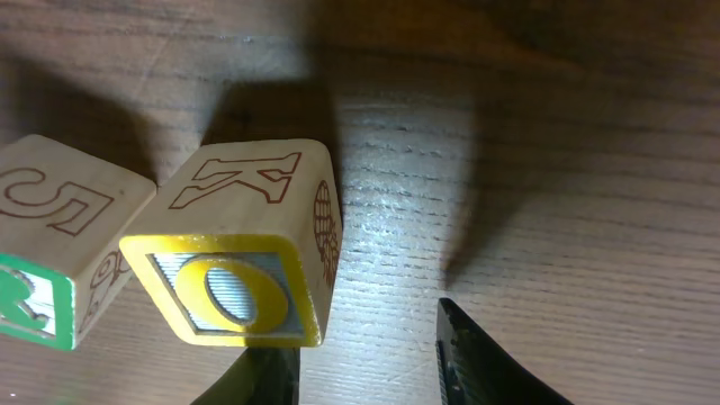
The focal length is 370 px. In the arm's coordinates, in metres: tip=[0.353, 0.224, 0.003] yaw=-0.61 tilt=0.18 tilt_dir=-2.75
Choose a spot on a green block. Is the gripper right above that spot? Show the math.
Green block: pixel (36, 288)
Spot straight below the gripper: (360, 296)
Error right in the picture ≈ -0.058 m
Error up in the picture ≈ 0.030 m
Picture right, in the arm's axes = (cos(yaw), sin(yaw)) = (cos(-0.61), sin(-0.61)) = (0.820, -0.573)
Picture up, in the arm's axes = (-sin(yaw), cos(yaw)) = (0.573, 0.820)
Move = error right × picture right + error up × picture up = -0.058 × (0.820, -0.573) + 0.030 × (0.573, 0.820) = (-0.030, 0.058) m
New position = tip + move = (0.353, 0.224) + (-0.030, 0.058) = (0.323, 0.282) m
Distance to move = √((-0.030)² + 0.058²) = 0.065 m
Lined up (within 0.02 m)? 0.065 ≥ 0.02, so no
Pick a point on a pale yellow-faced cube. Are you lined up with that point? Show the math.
Pale yellow-faced cube: pixel (231, 241)
Spot straight below the gripper: (360, 296)
Error right in the picture ≈ -0.016 m
Error up in the picture ≈ 0.046 m
Picture right, in the arm's axes = (cos(yaw), sin(yaw)) = (cos(-0.61), sin(-0.61)) = (0.820, -0.573)
Picture up, in the arm's axes = (-sin(yaw), cos(yaw)) = (0.573, 0.820)
Move = error right × picture right + error up × picture up = -0.016 × (0.820, -0.573) + 0.046 × (0.573, 0.820) = (0.013, 0.047) m
New position = tip + move = (0.353, 0.224) + (0.013, 0.047) = (0.366, 0.271) m
Distance to move = √(0.013² + 0.047²) = 0.049 m
Lined up (within 0.02 m)? 0.049 ≥ 0.02, so no
